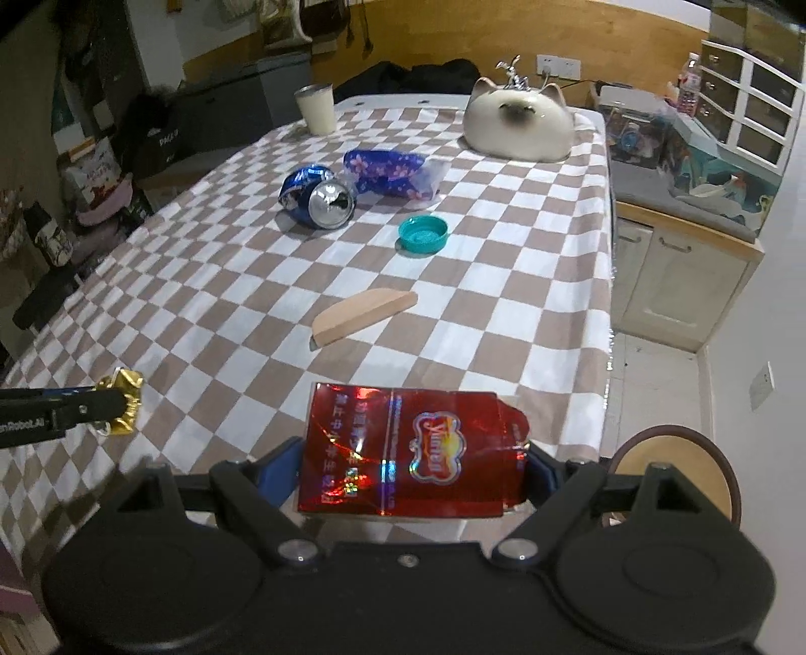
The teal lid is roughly 0.052 metres across.
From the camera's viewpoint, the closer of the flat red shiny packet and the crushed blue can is the flat red shiny packet.
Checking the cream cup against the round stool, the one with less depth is the round stool.
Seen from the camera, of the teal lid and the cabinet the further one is the cabinet.
